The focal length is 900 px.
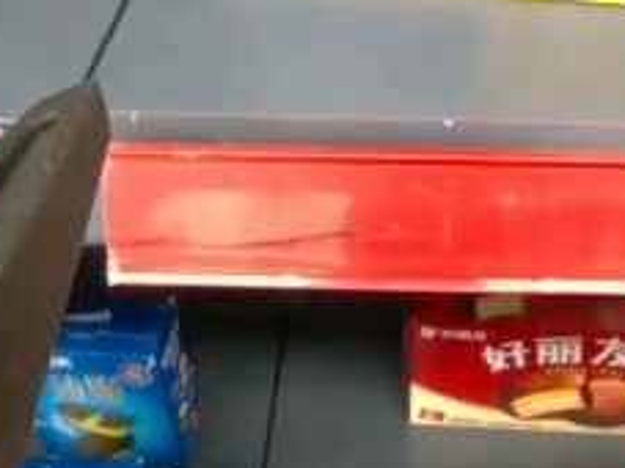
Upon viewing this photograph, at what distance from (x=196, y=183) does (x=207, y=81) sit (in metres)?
0.038

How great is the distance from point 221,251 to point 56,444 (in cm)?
39.7

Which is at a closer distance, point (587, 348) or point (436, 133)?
point (436, 133)

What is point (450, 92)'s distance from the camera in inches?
10.47

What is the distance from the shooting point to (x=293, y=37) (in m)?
0.295

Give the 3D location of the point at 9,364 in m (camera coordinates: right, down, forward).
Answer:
(-0.030, 0.013, 0.095)

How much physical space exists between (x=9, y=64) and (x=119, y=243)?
0.069m

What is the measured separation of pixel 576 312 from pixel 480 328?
0.210 ft

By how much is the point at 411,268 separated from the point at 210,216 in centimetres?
6.0

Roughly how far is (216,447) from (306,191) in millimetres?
426

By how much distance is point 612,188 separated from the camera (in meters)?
0.249

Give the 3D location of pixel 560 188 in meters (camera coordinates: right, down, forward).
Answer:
(0.070, -0.013, 0.250)

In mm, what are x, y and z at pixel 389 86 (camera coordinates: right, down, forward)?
(24, -45, 269)

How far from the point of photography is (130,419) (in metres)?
0.602

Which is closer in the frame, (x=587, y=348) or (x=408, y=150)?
(x=408, y=150)

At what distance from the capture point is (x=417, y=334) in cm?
60.7

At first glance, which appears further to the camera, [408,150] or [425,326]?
[425,326]

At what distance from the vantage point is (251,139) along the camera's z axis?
0.841 ft

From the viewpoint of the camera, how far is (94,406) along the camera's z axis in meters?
0.595

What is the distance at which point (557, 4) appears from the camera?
0.310 metres

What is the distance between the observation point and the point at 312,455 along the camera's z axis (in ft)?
2.101
